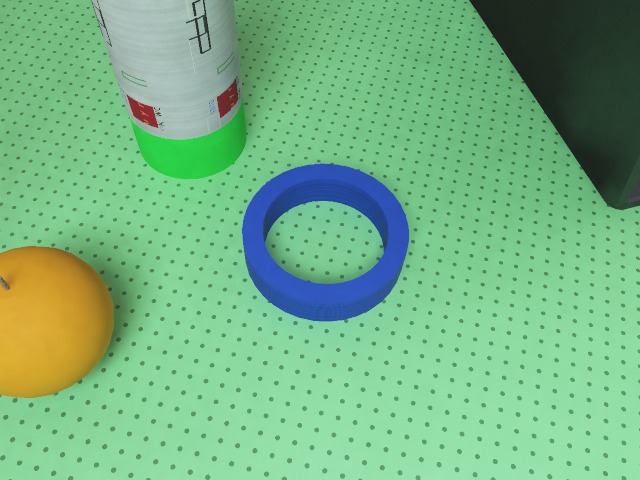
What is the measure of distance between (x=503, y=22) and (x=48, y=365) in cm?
40.0

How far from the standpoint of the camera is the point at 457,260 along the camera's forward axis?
383mm

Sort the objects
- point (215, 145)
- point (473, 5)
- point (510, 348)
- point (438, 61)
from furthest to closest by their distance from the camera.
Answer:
point (473, 5) → point (438, 61) → point (215, 145) → point (510, 348)

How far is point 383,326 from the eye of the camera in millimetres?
357

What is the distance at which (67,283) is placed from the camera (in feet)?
0.96

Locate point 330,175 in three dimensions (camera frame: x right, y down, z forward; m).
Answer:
(0.007, -0.041, 0.386)

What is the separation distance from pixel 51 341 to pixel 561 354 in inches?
10.83

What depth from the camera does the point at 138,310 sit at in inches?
14.05

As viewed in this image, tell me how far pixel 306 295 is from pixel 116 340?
0.369 feet

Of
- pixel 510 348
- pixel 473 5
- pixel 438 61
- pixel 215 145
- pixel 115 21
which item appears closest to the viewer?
pixel 115 21

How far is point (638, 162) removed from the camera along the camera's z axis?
1.171 ft

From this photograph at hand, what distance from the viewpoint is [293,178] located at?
1.258 feet

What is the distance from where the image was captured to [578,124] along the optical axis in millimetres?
410

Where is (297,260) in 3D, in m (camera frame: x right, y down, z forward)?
(-0.014, 0.013, 0.379)

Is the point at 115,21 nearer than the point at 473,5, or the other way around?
the point at 115,21

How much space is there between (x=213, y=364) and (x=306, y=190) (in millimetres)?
125

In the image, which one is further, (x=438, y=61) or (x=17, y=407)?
(x=438, y=61)

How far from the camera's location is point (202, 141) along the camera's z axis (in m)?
0.38

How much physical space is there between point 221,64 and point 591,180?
261 mm

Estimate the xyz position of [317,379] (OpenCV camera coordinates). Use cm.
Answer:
(-0.1, 7.8, 33.8)

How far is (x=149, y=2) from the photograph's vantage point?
0.965ft

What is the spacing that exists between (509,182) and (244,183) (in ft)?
0.60
